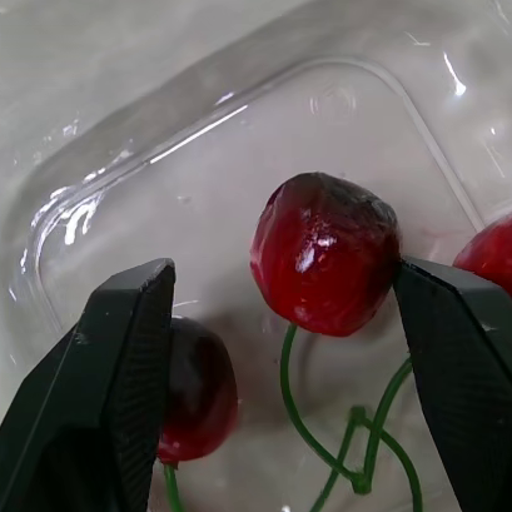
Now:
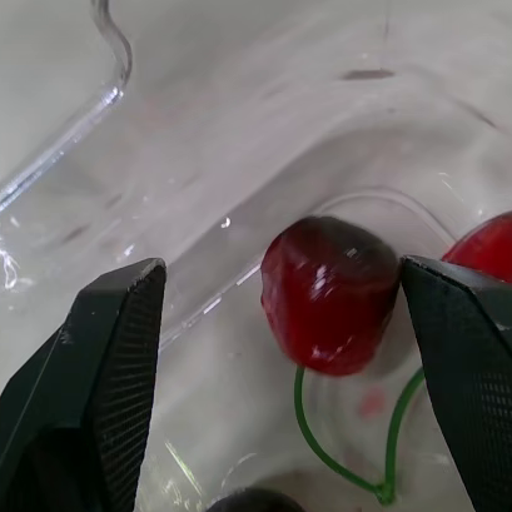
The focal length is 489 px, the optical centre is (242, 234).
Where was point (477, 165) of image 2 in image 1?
[466, 52]
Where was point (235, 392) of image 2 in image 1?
[178, 236]
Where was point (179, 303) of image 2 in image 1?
[137, 140]
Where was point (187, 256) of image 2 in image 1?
[154, 92]
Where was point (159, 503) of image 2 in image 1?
hidden
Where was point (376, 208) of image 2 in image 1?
[355, 78]
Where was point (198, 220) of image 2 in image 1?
[172, 58]
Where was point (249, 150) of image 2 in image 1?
out of view
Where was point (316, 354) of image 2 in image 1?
moved
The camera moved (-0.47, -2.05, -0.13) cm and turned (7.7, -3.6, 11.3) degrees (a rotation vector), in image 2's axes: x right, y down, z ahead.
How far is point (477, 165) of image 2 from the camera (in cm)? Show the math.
In image 1: (466, 52)
Lens distortion: small
Without the rotation = (466, 52) rotated by (-7.7, 3.6, -11.3) degrees = (459, 77)
Parallax in y = 77 - 165 = -88 px
Pixels from centre = 77 - 234 = -157 px
Depth = (focal length * move down - pixels from centre * move ahead) / parallax = (489 * (-2.05) - (-157) * (-0.13)) / (-88) = (-1002.45 - 20.41) / (-88) = -1022.86 / (-88) = 11.6 cm
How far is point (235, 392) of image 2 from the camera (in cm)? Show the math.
In image 1: (178, 236)
Lens distortion: small
Without the rotation = (178, 236) rotated by (-7.7, 3.6, -11.3) degrees = (216, 311)
Parallax in y = 311 - 392 = -81 px
Pixels from centre = 311 - 234 = 77 px
Depth = (focal length * move down - pixels from centre * move ahead) / parallax = (489 * (-2.05) - 77 * (-0.13)) / (-81) = (-1002.45 - (-10.01)) / (-81) = -992.44 / (-81) = 12.3 cm
